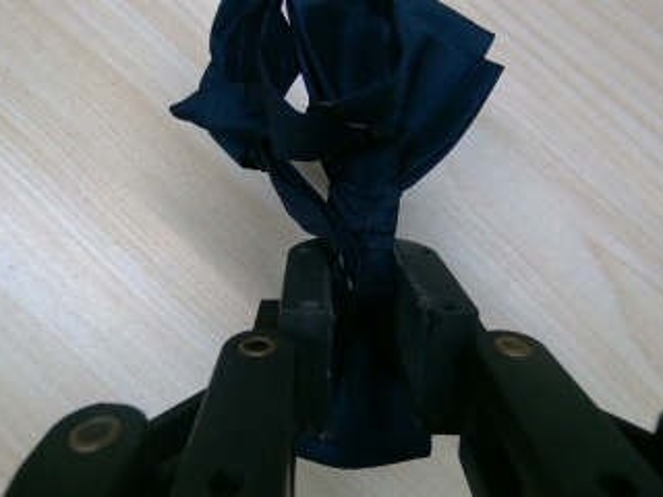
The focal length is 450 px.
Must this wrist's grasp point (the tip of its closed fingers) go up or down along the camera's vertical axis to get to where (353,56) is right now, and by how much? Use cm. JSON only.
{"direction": "up", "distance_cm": 4.6}

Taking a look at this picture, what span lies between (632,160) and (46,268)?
0.708 ft

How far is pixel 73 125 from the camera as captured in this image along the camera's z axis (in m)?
0.156

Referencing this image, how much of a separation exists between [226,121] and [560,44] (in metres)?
0.145

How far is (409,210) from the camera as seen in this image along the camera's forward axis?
0.163 metres

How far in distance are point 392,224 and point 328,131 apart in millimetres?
23

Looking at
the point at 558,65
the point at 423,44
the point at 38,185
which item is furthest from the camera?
the point at 558,65

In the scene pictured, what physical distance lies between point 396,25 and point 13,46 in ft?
0.482

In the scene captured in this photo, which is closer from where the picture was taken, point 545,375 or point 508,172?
point 545,375

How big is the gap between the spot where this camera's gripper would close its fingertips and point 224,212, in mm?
65

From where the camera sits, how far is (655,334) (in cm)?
16.7

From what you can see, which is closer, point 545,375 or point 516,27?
point 545,375

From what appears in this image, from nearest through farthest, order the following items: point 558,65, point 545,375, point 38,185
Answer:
point 545,375 < point 38,185 < point 558,65

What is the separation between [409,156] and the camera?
0.096 metres

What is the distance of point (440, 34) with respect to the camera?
0.309 feet

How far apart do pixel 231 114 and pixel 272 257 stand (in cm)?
6.8

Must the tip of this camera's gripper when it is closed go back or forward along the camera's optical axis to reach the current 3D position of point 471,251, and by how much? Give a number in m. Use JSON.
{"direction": "forward", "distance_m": 0.051}

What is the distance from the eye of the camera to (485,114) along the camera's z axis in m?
0.169

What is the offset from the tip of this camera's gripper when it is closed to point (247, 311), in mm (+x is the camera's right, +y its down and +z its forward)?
(-34, 15, 42)

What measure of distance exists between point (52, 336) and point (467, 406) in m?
0.136

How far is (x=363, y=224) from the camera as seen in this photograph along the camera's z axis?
0.094 metres

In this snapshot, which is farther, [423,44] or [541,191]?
[541,191]

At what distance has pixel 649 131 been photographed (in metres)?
0.174

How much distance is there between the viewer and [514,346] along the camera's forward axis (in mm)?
73

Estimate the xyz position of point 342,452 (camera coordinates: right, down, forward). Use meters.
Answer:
(0.002, 0.040, 0.088)

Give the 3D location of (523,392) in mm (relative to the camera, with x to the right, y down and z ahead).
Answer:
(26, 20, 62)

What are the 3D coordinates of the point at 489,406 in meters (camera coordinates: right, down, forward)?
(0.023, 0.023, 0.065)
